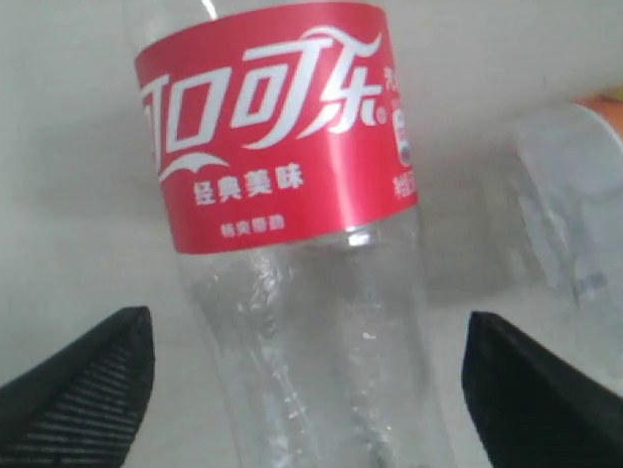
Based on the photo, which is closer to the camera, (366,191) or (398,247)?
(366,191)

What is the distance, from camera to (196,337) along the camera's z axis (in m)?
0.171

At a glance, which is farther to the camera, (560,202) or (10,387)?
(560,202)

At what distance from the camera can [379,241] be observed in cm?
16.2

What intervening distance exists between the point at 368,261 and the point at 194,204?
0.241 feet

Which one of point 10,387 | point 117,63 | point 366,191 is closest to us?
point 10,387

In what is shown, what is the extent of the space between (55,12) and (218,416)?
0.144 m

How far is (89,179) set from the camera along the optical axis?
166 mm

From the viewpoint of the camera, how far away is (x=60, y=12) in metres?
0.159

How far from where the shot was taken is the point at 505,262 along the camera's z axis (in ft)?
0.527

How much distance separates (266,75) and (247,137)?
0.50 inches

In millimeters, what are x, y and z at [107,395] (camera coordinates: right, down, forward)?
(-39, 30, 96)

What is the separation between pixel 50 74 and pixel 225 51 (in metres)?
0.096

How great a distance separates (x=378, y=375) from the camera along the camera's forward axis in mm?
168

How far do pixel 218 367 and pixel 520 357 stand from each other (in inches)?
4.21

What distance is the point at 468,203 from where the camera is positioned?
15.9 centimetres

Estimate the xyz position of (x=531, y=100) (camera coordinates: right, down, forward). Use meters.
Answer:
(0.068, -0.041, 0.153)

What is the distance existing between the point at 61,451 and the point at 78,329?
0.102m

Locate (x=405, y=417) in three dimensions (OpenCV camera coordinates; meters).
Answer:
(0.031, 0.061, 0.170)

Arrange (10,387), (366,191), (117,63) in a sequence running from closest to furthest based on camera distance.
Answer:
(10,387) → (366,191) → (117,63)

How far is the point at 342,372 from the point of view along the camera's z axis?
0.553 feet

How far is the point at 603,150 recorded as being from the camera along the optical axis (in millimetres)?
98

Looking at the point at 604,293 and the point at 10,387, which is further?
the point at 604,293
